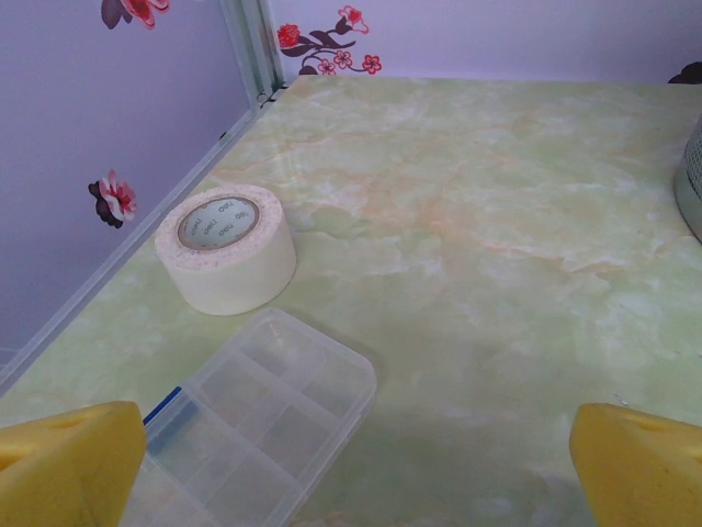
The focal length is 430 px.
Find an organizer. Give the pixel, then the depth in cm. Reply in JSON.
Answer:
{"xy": [263, 406], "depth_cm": 17.4}

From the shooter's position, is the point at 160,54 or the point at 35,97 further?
the point at 160,54

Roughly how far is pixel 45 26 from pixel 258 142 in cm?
15.0

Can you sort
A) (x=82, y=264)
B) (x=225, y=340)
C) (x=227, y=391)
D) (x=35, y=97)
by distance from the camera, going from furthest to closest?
(x=82, y=264) > (x=35, y=97) > (x=225, y=340) > (x=227, y=391)

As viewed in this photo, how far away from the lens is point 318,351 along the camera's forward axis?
0.635 ft

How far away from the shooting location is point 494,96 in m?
0.359

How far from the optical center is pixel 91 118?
0.997ft

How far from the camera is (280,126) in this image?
363 millimetres

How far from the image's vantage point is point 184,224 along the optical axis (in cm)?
22.2

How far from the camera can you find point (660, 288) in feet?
0.670

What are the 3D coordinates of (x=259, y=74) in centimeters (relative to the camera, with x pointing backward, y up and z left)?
(-46.0, 20.2, 9.8)

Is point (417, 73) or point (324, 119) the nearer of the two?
point (324, 119)

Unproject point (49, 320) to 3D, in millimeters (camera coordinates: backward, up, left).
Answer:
(-292, -39, 206)

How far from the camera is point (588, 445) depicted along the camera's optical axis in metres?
0.088

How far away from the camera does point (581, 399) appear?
0.171m

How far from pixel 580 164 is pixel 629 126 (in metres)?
0.063

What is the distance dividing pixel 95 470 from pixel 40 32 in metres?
0.297

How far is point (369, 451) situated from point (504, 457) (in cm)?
5.0
